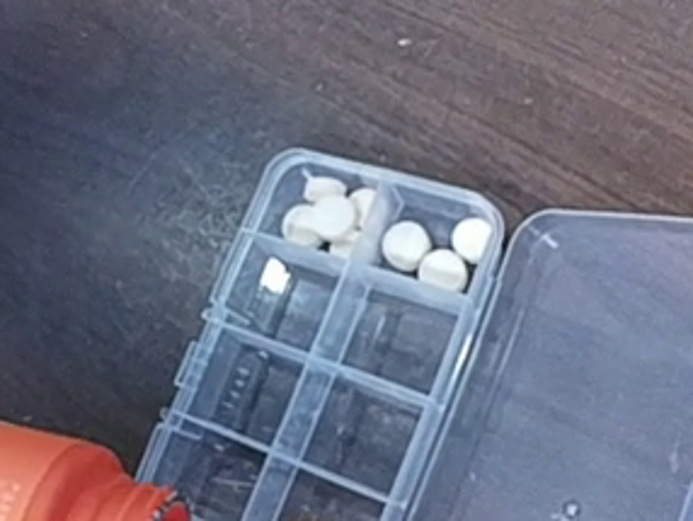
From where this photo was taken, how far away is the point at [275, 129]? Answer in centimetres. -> 24.4
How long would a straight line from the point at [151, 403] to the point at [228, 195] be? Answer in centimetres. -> 6.5
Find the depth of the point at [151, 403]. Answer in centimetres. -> 22.5
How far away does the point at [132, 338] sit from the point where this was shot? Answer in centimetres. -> 23.4
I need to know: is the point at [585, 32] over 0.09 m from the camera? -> Yes
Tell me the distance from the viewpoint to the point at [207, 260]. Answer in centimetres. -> 23.5
